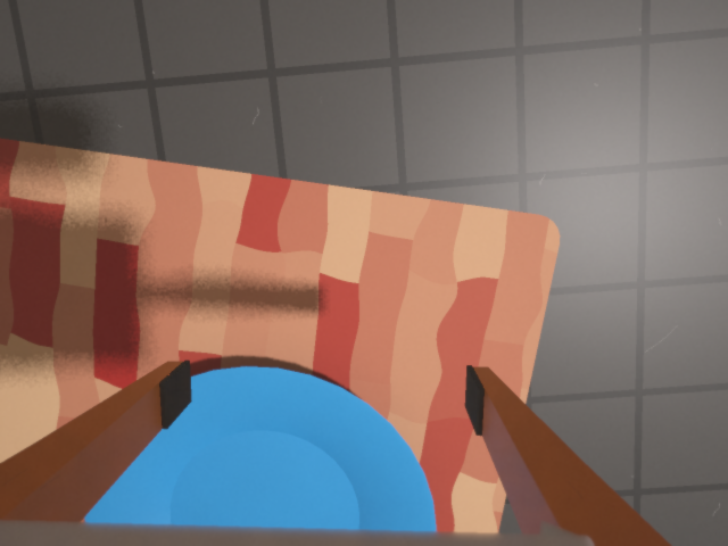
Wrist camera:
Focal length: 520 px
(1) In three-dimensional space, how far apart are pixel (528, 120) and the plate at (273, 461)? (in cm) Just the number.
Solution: 19.4
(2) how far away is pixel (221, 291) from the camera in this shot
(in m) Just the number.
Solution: 0.235
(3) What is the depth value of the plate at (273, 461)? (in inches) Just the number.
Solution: 9.7
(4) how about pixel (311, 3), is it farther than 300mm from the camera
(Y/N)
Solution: N.
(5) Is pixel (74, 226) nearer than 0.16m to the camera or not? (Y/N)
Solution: N.
